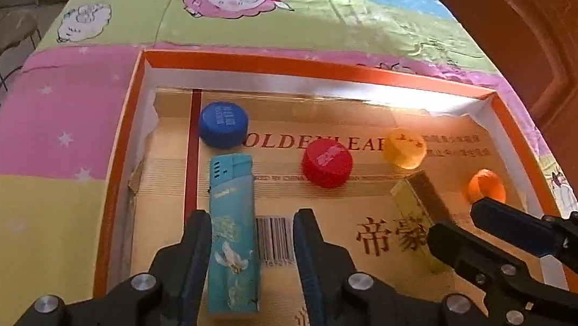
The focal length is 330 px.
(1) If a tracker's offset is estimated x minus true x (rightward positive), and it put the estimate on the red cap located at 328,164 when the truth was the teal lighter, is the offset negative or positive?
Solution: Positive
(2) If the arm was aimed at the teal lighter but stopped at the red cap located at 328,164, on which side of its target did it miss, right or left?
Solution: Right
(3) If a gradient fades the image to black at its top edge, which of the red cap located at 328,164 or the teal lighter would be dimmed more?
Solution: The red cap
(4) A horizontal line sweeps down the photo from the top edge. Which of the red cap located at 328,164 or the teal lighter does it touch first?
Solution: The red cap
